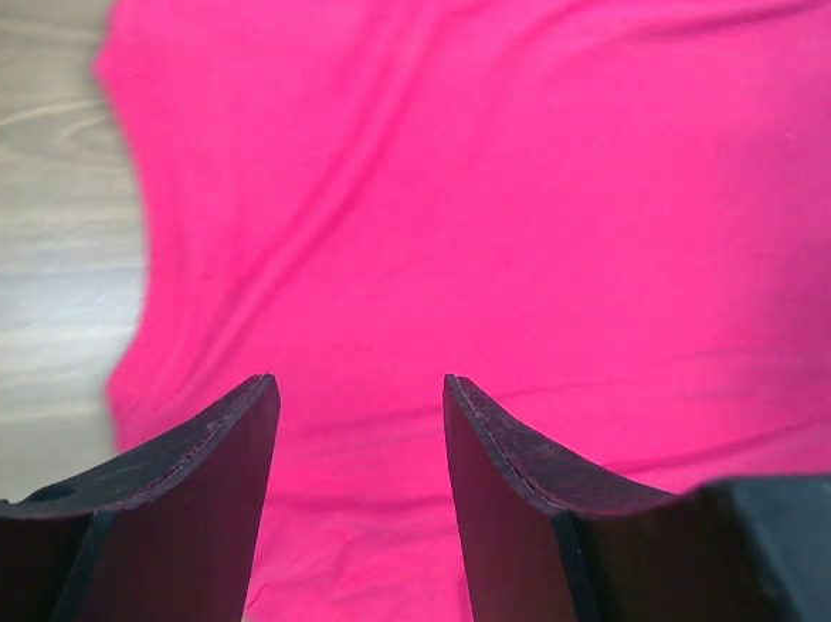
Q: How far to go forward till I'm level with the pink cloth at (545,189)? Answer in m. Use a full sentence.
A: Only counting the approach direction, the pink cloth is forward of the fingertip plane by 0.193 m.
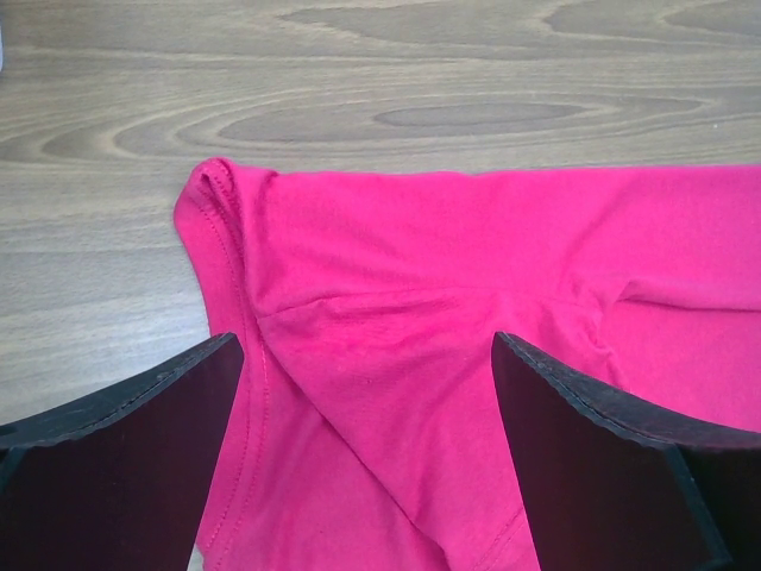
Q: How far to go forward till I'm level with the pink cloth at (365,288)? Answer in m. Use a full sentence.
A: Only counting the approach direction, the pink cloth is forward of the fingertip plane by 0.089 m.
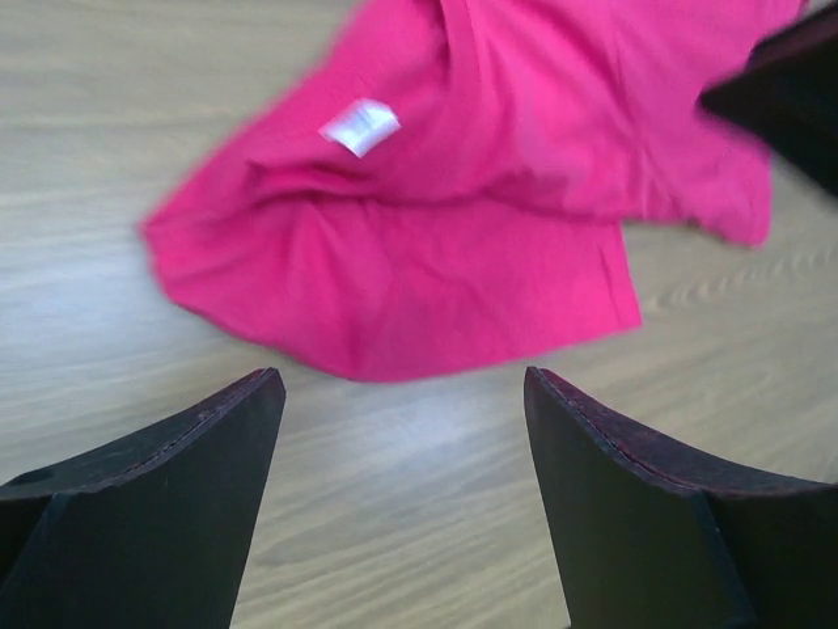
Q: How far to go forward till I'm level with the pink cloth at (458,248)? Answer in m. Use a full sentence.
A: Only counting the approach direction, the pink cloth is forward of the fingertip plane by 0.130 m.
